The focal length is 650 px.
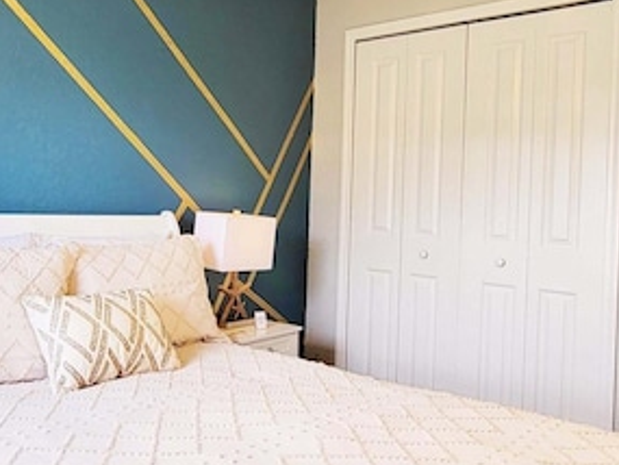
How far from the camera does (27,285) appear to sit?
1.87 meters

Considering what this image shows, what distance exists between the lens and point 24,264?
1904mm

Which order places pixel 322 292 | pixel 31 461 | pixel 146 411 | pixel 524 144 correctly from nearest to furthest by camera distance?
pixel 31 461, pixel 146 411, pixel 524 144, pixel 322 292

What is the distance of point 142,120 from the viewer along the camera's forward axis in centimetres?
282

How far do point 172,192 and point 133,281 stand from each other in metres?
0.83

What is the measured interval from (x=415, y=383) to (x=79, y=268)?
206 cm

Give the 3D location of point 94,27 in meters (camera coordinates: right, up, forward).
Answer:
(-0.90, 0.86, 2.57)

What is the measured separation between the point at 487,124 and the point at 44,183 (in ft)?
7.00

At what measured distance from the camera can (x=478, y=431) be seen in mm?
1695

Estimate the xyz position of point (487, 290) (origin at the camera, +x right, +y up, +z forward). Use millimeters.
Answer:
(826, -272, 3390)

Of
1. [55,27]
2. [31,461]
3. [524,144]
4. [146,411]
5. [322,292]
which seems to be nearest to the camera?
[31,461]

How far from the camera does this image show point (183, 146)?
9.96 ft

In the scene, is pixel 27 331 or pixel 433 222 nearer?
pixel 27 331

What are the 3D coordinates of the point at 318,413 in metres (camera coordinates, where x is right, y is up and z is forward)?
(0.01, -0.46, 1.72)

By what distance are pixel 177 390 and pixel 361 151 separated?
7.29 ft

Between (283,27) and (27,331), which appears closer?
(27,331)

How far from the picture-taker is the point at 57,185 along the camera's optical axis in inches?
96.9

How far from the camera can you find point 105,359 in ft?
6.03

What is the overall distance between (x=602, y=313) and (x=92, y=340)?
2252 mm

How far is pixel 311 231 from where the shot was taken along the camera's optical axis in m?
3.93

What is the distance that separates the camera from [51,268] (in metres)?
1.96

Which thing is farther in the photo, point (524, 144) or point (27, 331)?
point (524, 144)

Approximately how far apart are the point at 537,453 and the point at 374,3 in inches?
108
